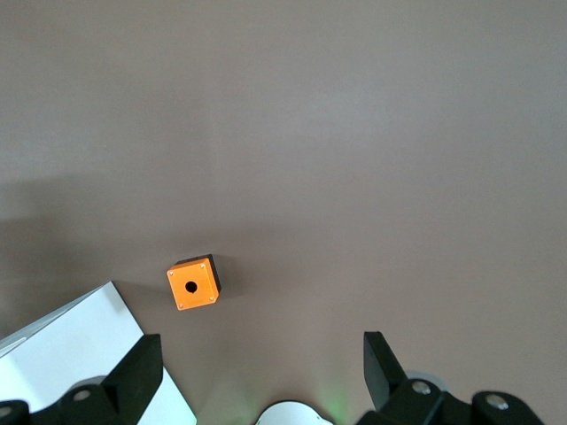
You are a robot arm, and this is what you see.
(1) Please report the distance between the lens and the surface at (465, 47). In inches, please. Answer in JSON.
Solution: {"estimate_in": 24}
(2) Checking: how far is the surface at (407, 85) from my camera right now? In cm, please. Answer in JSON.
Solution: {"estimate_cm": 62}
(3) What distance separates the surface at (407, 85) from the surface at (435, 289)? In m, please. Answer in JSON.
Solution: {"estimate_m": 0.40}
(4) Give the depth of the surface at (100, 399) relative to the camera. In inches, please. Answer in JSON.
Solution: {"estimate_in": 4}
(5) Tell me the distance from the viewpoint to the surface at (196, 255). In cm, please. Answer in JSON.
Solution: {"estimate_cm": 67}
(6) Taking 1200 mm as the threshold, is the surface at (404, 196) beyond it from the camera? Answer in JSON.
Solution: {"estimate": false}
